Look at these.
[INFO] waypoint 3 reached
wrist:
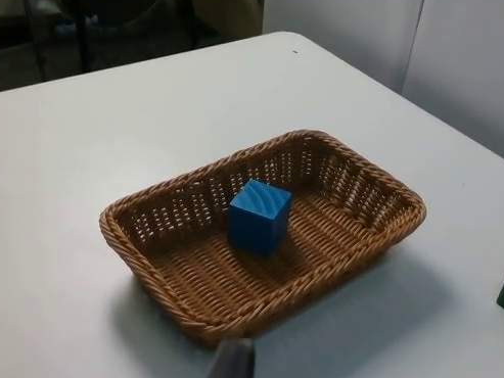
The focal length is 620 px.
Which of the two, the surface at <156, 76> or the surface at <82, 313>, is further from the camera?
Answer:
the surface at <156, 76>
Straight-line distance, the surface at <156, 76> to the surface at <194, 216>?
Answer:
approximately 37.5 cm
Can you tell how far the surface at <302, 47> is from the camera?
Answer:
approximately 110.8 cm
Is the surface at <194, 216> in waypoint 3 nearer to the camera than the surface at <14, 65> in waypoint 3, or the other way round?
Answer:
the surface at <194, 216> in waypoint 3
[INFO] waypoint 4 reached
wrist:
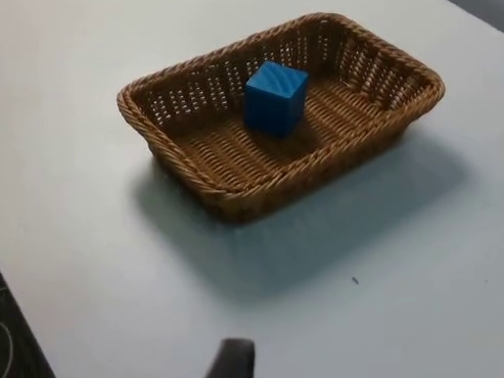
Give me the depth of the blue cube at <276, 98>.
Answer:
approximately 62.5 cm
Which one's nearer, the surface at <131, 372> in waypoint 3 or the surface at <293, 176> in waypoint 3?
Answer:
the surface at <131, 372> in waypoint 3
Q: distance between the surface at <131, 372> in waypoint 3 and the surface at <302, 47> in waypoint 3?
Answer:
approximately 73.0 cm
